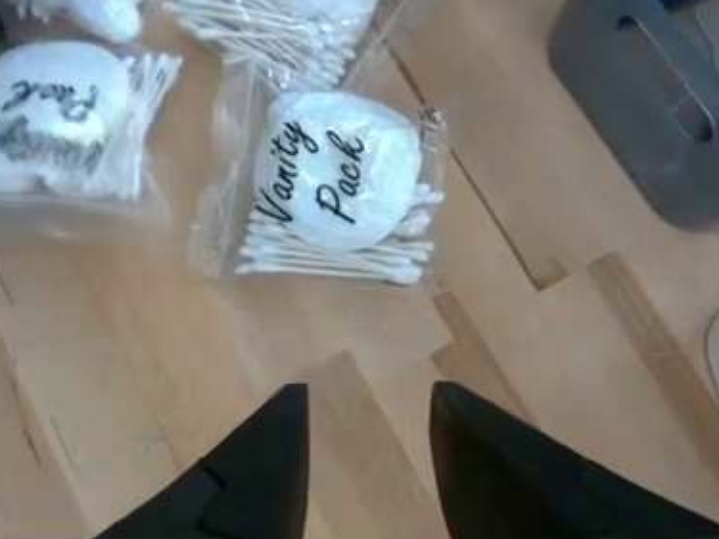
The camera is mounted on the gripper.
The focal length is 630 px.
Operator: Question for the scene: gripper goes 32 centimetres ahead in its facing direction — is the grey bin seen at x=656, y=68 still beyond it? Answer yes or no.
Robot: No.
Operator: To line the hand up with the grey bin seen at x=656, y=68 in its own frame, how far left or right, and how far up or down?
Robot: Right 11.4 centimetres, up 5.9 centimetres.
